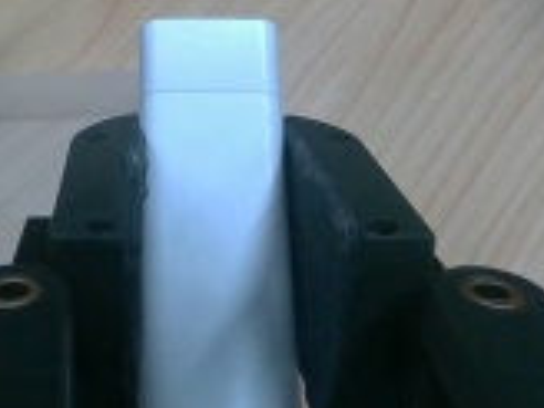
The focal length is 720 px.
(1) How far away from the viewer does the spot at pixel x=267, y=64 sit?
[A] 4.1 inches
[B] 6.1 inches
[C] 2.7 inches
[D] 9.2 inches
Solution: [A] 4.1 inches
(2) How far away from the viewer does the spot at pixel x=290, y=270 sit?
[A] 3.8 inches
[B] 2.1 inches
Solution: [A] 3.8 inches
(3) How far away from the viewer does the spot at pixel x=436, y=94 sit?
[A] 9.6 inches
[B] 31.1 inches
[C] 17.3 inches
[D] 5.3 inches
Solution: [A] 9.6 inches
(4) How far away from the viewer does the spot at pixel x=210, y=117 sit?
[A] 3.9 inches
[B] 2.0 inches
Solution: [A] 3.9 inches
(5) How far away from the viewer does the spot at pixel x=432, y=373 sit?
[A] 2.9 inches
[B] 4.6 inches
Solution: [A] 2.9 inches
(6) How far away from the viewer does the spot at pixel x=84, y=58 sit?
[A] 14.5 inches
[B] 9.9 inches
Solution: [B] 9.9 inches
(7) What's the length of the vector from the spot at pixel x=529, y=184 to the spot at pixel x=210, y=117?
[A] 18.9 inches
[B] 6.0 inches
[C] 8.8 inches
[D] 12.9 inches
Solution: [B] 6.0 inches
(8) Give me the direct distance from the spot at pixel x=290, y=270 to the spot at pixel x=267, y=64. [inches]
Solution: 1.2 inches.
